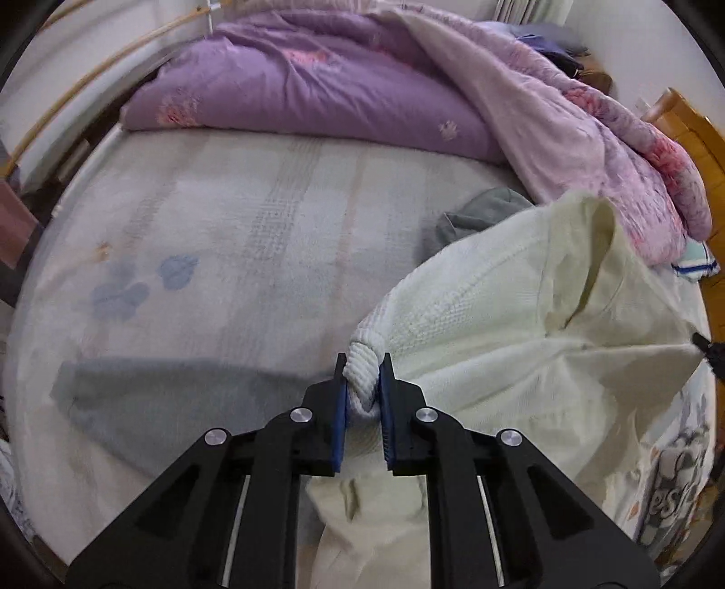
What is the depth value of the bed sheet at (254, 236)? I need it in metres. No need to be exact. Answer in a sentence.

I'd say 0.31 meters.

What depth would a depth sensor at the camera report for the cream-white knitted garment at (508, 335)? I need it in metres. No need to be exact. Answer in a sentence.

The cream-white knitted garment at (508, 335) sits about 0.18 meters away.

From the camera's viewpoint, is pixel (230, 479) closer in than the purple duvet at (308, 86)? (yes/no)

yes

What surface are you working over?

A bed with a pale sheet

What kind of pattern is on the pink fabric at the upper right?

It has a floral-looking pattern in deeper pink and red shades.

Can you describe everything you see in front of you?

I'm looking down at a bed with a pale, faintly patterned sheet, and my gripper is holding part of a cream-white knitted garment. Purple and pink bedding is bunched up along the far side, and some grey fabric lies on the sheet. Another dark gripper seems to be holding the garment at the right edge of my view.

